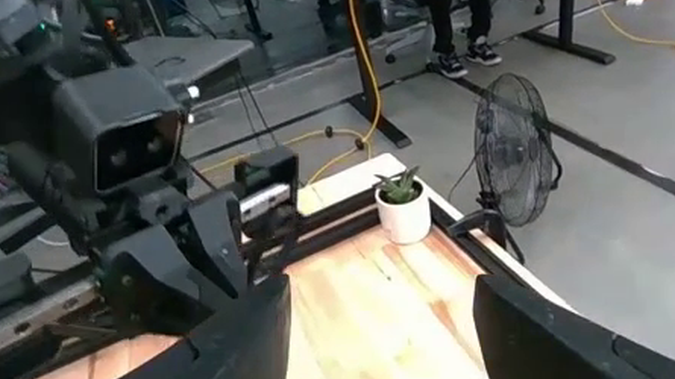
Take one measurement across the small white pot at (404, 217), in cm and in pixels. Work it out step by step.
Actual size ≈ 7.6 cm
Edge pixels: (379, 219), (430, 209)
Size in the image = √((430 − 379)² + (219 − 209)²) = 52 px
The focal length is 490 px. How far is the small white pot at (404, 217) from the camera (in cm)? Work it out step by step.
Distance = focal length × actual size ÷ size in the image = 490 × 7.6 ÷ 52 = 71.6 cm
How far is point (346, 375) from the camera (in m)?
0.581
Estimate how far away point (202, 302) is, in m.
0.215
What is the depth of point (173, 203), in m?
0.243
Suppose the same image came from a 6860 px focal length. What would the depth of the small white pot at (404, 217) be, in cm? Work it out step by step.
Distance = focal length × actual size ÷ size in the image = 6860 × 7.6 ÷ 52 = 1002.6 cm
